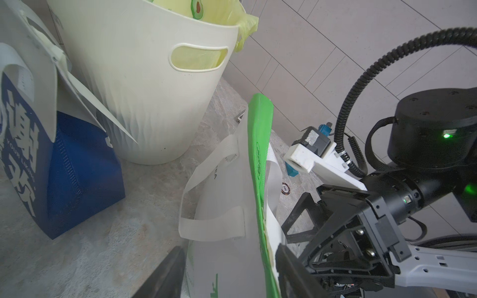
gripper advance to level with the bag near (234, 233)	4.5 cm
